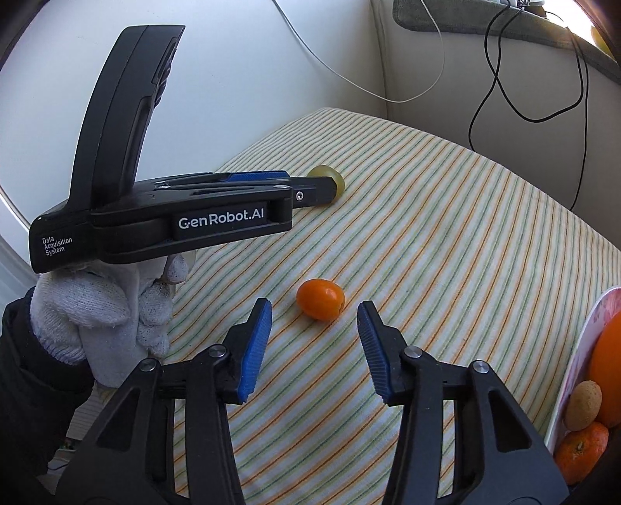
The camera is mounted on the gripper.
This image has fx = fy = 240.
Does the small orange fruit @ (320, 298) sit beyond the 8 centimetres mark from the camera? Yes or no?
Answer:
yes
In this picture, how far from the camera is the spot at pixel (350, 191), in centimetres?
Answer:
Looks like 19.5 centimetres.
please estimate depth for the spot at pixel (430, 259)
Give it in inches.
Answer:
Estimated at 5.5 inches.
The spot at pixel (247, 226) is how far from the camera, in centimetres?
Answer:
Roughly 8.8 centimetres.
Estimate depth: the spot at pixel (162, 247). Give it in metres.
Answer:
Its depth is about 0.069 metres.
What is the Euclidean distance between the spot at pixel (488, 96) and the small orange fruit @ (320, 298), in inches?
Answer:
Somewhere around 14.1 inches.
